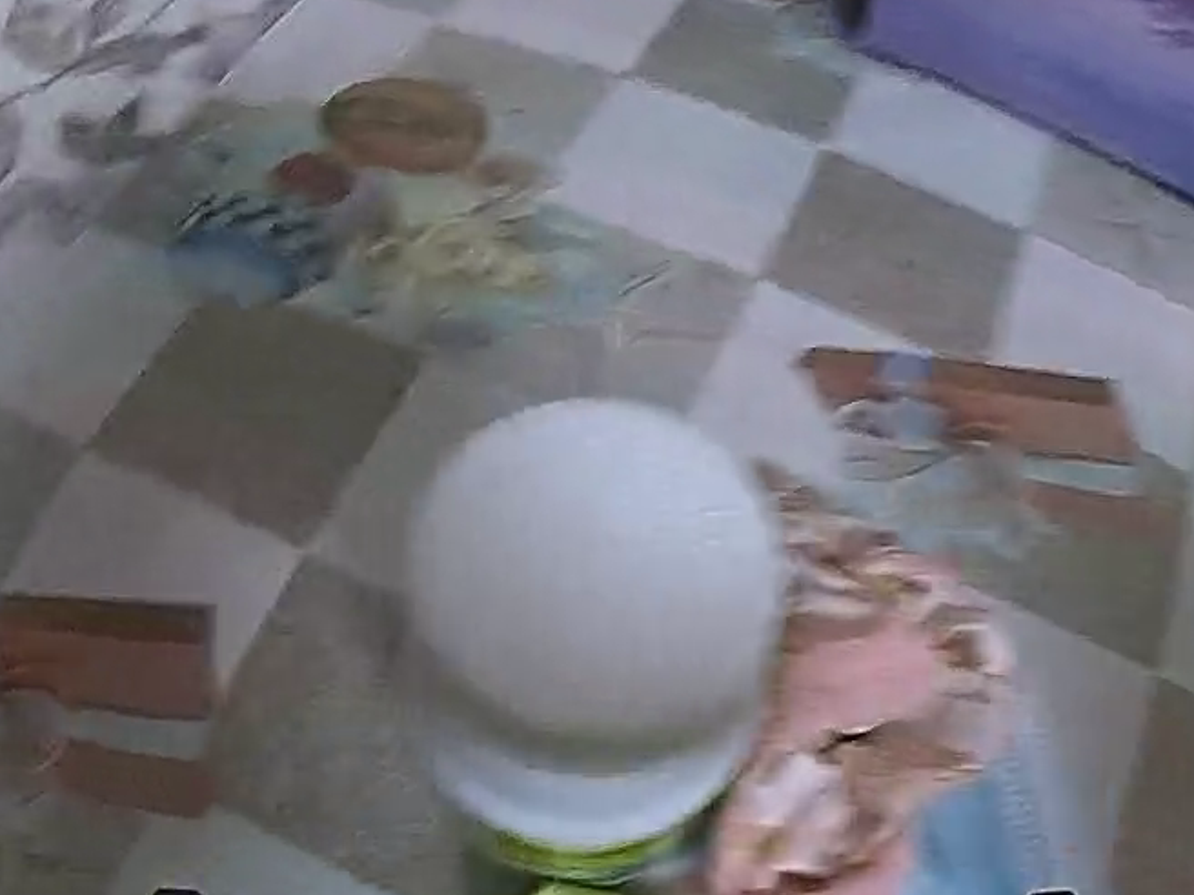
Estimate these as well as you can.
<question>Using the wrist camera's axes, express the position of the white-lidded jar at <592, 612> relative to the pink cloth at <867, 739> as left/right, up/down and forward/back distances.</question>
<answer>left by 2.0 in, up by 1.0 in and back by 2.5 in</answer>
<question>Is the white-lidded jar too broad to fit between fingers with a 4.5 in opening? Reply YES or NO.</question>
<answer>NO</answer>
